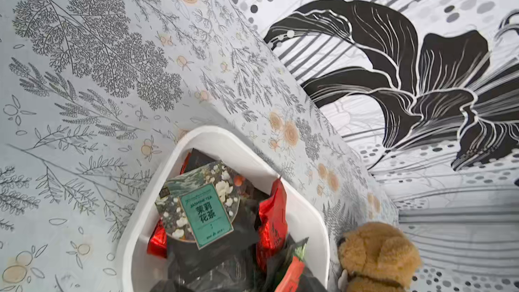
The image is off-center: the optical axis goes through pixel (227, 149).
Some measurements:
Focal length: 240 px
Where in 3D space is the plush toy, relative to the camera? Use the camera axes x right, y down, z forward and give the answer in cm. (23.9, 16.2, 38.3)
